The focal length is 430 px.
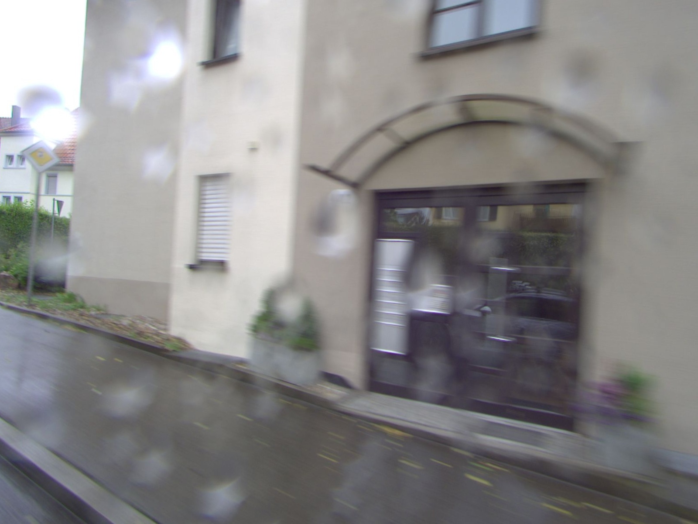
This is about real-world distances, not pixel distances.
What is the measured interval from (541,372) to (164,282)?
20.7 feet

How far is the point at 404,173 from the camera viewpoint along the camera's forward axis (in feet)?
14.9

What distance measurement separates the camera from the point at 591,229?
3.80 metres

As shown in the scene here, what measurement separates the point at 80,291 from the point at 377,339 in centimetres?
646

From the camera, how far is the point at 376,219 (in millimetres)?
4811

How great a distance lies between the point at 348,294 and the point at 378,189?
1.16m

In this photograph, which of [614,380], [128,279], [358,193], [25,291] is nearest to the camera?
[614,380]

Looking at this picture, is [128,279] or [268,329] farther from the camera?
[128,279]

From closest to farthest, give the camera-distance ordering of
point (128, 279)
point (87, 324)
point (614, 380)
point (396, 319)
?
point (614, 380), point (396, 319), point (87, 324), point (128, 279)

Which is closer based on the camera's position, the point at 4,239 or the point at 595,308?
the point at 595,308

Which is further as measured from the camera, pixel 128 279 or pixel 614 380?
pixel 128 279

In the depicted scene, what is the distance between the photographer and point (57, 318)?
22.0 ft

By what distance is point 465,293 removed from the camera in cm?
428

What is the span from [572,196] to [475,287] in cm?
117

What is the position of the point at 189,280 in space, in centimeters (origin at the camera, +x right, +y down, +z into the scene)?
(-221, 26, 603)

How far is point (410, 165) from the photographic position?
454cm

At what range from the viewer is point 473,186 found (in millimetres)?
4215

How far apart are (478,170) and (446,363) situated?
4399 mm

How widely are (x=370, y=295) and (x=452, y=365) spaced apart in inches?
155

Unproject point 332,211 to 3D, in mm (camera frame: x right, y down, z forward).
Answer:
(-192, -554, 4969)

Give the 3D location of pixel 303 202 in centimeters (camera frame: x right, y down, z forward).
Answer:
(-55, -68, 521)

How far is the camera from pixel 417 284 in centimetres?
453

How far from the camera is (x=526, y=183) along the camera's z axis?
13.1ft
